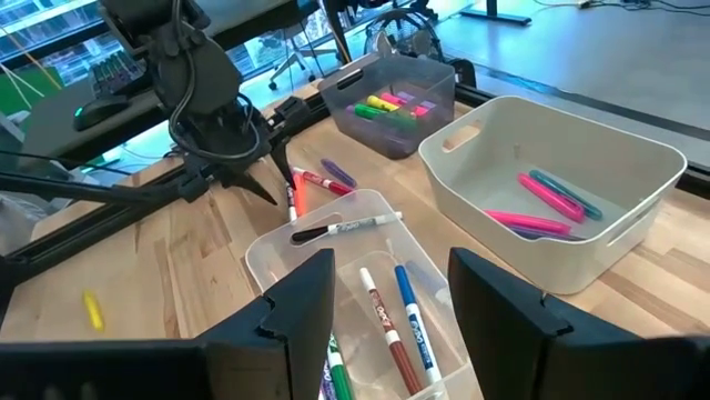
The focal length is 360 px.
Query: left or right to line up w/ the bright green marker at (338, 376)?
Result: left
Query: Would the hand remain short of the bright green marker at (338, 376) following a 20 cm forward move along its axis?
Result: no
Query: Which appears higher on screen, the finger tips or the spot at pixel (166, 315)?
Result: the finger tips
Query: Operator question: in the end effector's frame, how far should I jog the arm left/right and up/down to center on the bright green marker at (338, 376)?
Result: 3.0 cm to the left, 18.1 cm down
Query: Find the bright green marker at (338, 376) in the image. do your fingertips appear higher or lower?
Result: higher
